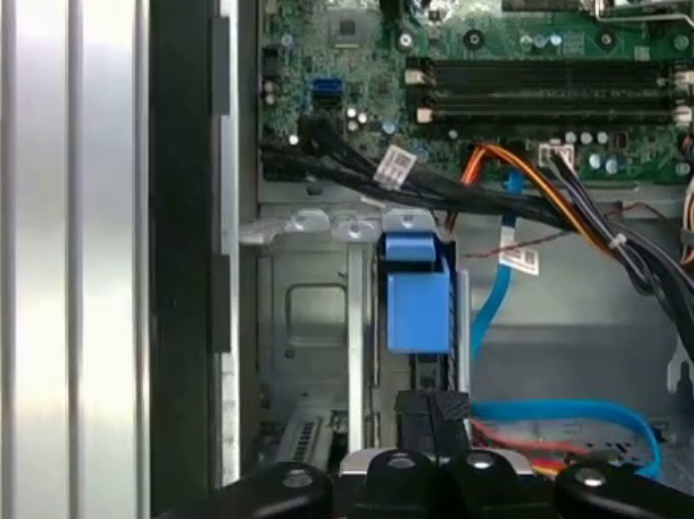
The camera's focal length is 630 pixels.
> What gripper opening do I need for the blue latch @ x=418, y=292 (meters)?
Best guess: 0.021 m.
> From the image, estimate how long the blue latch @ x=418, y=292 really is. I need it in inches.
1.6 in.
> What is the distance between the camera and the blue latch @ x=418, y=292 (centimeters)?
The blue latch @ x=418, y=292 sits about 21.3 cm away.
